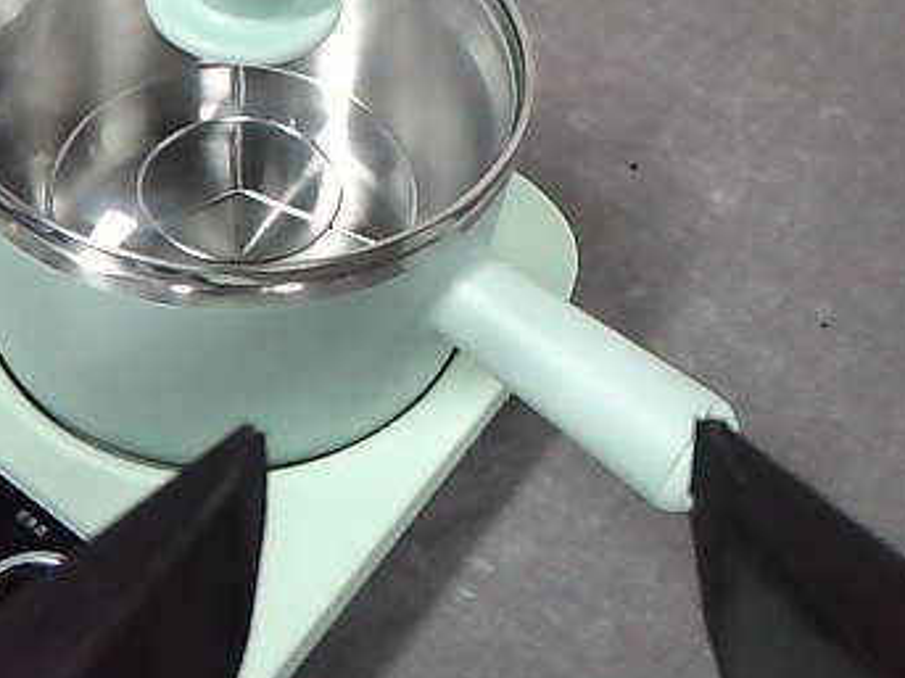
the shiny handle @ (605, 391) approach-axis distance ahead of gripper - 6.0 inches
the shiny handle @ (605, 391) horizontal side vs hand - right
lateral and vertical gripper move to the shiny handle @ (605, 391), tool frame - right by 1.2 inches, then down by 3.3 inches
